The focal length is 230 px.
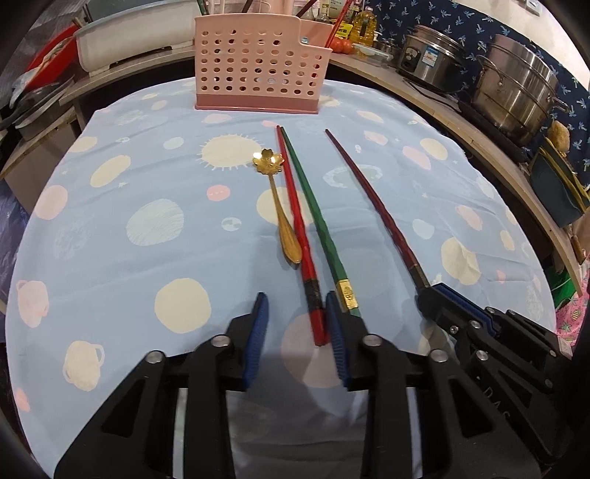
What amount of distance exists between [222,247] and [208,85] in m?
0.252

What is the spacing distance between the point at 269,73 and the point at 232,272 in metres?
0.260

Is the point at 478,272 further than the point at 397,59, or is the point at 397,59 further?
the point at 397,59

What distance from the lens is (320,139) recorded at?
0.249 meters

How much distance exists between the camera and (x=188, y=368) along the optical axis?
0.067 metres

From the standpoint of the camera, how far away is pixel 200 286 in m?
0.127

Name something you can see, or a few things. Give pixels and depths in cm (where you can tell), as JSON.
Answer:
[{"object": "rice cooker", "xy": [431, 55]}, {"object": "green chopstick", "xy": [317, 221], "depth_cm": 16.8}, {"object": "white basin", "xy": [125, 37]}, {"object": "gold flower spoon", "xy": [278, 206], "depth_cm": 17.3}, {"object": "red chopstick", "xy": [301, 236], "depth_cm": 15.8}, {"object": "pink perforated utensil holder", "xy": [258, 70], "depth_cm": 23.8}]

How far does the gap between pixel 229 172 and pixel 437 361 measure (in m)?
0.199

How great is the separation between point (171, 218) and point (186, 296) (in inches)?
2.53

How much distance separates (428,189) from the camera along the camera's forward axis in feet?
0.745

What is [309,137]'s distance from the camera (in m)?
0.247

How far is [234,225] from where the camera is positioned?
0.157m

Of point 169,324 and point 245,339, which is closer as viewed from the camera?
point 245,339

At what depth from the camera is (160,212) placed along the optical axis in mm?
153

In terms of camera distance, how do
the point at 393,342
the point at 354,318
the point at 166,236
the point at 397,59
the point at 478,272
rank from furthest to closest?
1. the point at 397,59
2. the point at 478,272
3. the point at 166,236
4. the point at 393,342
5. the point at 354,318

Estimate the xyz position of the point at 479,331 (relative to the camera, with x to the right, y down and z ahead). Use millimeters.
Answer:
(96, 48, 82)

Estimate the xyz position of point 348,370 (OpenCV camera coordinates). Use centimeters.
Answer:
(1.8, 4.6, 6.8)

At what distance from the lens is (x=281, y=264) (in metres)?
0.144
